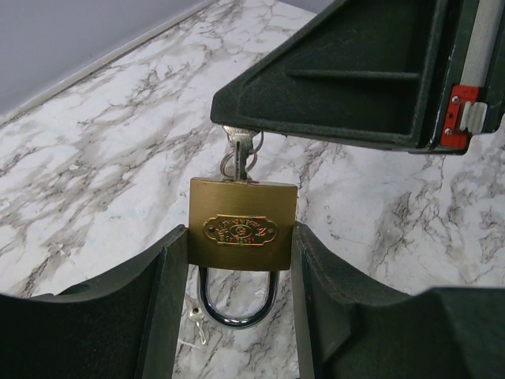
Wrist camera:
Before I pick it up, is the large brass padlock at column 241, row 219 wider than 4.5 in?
No
